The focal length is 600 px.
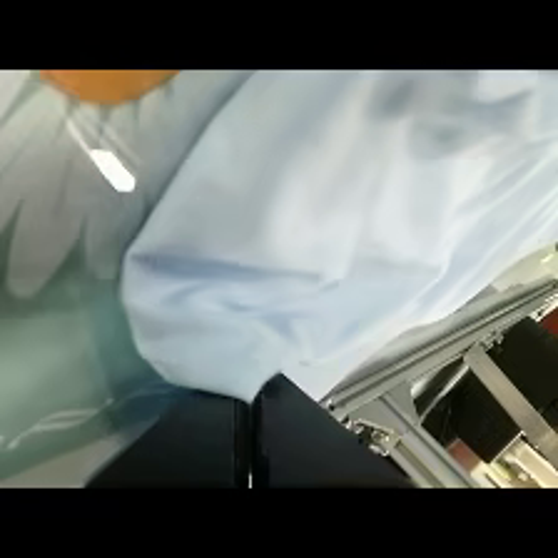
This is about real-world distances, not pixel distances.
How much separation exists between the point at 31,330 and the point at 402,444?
0.284m

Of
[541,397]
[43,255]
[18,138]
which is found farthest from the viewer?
[541,397]

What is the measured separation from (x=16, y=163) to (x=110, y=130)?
0.060 ft

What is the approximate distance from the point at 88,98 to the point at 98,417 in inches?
4.26

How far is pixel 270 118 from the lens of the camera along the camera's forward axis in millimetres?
139

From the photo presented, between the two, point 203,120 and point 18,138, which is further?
point 203,120

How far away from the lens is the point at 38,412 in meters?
0.160

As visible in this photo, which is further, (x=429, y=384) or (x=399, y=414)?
(x=429, y=384)

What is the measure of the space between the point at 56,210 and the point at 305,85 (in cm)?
6.4

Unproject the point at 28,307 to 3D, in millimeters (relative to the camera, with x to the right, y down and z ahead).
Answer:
(-50, 4, 130)

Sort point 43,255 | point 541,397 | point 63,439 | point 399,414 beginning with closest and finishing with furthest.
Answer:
point 43,255, point 63,439, point 399,414, point 541,397

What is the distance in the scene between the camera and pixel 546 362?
1.826 feet

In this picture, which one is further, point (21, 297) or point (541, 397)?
point (541, 397)

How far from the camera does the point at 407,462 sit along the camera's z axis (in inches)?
14.45

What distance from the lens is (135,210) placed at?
132mm

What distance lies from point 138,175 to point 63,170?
18mm

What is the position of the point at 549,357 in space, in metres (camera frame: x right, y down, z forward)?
(0.271, 0.064, 0.560)

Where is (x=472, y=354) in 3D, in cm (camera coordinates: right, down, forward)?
(18.2, 5.7, 51.2)

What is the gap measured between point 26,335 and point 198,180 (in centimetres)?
5.3

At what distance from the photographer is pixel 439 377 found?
0.564 meters

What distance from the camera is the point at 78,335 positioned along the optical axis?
0.148m

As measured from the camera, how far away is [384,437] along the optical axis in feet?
1.203

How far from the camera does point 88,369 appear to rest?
0.162 metres
